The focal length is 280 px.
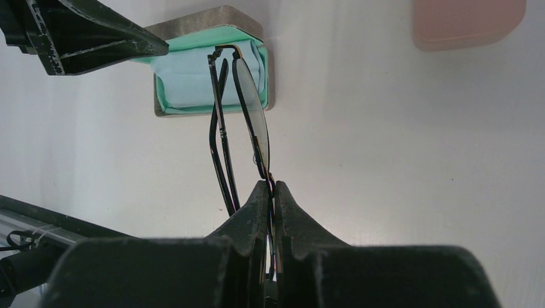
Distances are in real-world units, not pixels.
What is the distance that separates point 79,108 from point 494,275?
56.4 cm

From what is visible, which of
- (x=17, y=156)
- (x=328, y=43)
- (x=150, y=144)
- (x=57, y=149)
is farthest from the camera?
(x=17, y=156)

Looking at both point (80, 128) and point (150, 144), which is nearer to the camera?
point (150, 144)

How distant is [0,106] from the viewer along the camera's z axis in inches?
21.34

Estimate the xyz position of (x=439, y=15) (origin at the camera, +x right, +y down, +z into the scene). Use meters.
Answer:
(0.137, -0.116, 0.227)

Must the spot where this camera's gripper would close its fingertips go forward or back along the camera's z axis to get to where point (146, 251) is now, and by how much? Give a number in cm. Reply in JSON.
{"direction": "back", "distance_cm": 11.7}

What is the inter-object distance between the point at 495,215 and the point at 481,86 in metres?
0.105

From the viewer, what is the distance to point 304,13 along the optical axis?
27.6 centimetres

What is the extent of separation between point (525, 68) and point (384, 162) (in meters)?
0.123

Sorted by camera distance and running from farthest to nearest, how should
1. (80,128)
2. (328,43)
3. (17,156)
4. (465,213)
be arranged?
(17,156)
(80,128)
(328,43)
(465,213)

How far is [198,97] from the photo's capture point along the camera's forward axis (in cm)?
33.6

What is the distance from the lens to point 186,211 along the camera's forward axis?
0.357 meters

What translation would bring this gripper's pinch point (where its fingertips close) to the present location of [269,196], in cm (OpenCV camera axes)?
(0.0, 0.1, -3.2)

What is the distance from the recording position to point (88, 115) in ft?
1.411

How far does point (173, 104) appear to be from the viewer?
353 mm

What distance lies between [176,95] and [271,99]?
134 mm

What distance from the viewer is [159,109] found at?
13.89 inches

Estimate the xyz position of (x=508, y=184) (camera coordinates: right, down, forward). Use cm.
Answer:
(18.3, 2.4, 21.5)

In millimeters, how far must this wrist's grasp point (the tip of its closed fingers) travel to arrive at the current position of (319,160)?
138

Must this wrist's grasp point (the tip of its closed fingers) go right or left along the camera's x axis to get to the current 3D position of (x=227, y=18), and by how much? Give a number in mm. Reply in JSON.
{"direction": "left", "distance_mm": 37}

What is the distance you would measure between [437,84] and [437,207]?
10.5cm

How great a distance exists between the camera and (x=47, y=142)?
0.483 meters

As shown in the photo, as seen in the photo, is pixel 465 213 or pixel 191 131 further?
pixel 191 131

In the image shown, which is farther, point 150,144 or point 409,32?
point 150,144

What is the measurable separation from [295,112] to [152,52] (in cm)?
14.2

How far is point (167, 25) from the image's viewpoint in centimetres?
24.5

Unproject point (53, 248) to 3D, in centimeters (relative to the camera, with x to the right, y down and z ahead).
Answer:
(-37.9, 16.2, 46.8)
